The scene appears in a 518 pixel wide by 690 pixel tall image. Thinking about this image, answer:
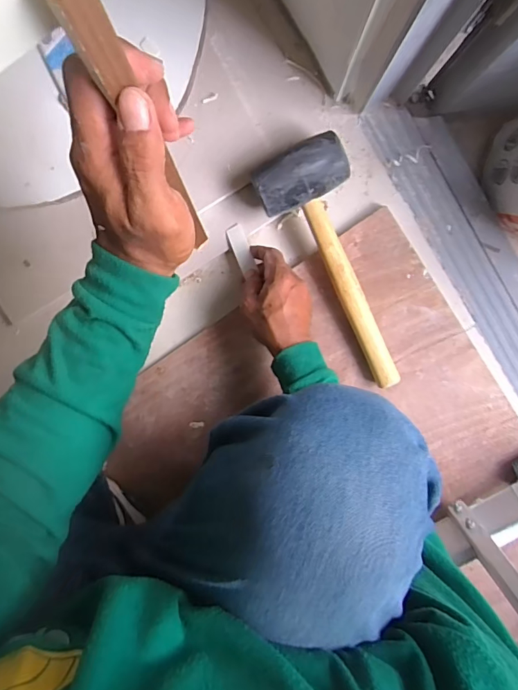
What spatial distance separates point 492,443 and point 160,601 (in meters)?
0.538

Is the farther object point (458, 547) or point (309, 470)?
point (458, 547)

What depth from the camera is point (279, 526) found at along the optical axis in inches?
8.25

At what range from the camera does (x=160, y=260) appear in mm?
294

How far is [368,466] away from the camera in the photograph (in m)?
0.214

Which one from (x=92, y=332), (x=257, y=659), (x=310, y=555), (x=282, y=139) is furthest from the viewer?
(x=282, y=139)

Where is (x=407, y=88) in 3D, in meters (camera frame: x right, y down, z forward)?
(0.185, -0.320, 0.547)

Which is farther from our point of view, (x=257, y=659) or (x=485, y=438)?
(x=485, y=438)

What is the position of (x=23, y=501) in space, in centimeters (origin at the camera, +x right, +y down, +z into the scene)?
(-16.4, 10.9, 30.5)

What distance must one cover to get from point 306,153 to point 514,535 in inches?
21.77

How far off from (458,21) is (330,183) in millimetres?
190

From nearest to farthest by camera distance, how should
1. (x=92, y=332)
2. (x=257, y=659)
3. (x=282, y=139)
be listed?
1. (x=257, y=659)
2. (x=92, y=332)
3. (x=282, y=139)

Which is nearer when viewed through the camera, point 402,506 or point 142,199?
point 402,506

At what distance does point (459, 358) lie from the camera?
620 millimetres

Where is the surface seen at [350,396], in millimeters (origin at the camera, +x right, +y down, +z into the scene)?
(52, 29, 250)

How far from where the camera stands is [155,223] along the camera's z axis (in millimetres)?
259

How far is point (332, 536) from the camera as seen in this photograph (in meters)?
0.202

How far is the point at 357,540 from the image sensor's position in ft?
0.663

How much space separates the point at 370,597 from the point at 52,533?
24.5cm

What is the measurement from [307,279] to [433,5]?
1.045 feet

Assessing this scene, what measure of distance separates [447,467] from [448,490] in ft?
0.115

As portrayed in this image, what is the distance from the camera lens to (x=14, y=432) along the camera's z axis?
0.997ft

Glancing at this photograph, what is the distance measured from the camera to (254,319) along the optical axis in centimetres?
53.2
